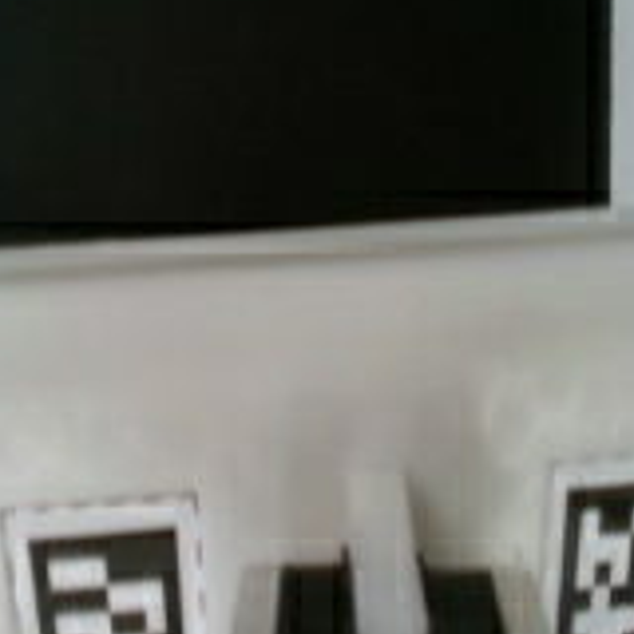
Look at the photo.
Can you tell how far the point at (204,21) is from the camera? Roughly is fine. 128 mm
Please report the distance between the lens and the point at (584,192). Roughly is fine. 139 mm
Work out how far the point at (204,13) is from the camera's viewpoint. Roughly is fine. 127 mm
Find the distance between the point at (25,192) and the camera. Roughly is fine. 132 mm
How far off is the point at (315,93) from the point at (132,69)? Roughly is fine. 37 mm
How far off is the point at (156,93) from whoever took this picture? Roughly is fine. 130 mm
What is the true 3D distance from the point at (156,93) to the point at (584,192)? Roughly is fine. 94 mm
